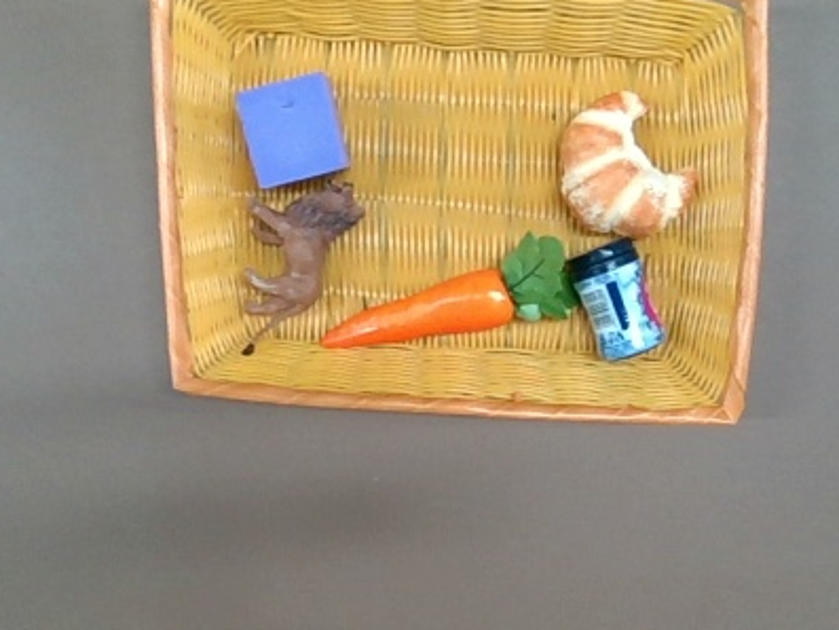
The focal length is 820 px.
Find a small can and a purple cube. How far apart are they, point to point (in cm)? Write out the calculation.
Small can: at (616, 301), depth ≈ 56.1 cm
Purple cube: at (294, 130), depth ≈ 53.1 cm
Gap across the image ≈ 24.0 cm
Depth gap = 56.1 - 53.1 = 3.0 cm
Straight-line distance = √(gap across the image² + depth gap²) = √(24.0² + 3.0²) = 24.2 cm
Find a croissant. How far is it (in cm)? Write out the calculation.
Location: (620, 170)
Edge pixels: (575, 115), (657, 231)
Apparent size = √((657 - 575)² + (231 - 115)²) = 142 px
Actual size ≈ 9.6 cm
Distance = focal length × actual size / apparent size = 820 × 9.6 / 142 = 55.4 cm
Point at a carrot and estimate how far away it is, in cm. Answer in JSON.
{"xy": [427, 313], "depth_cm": 58.4}
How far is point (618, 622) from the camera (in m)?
0.64
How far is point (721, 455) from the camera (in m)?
0.62
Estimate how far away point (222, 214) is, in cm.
58.1
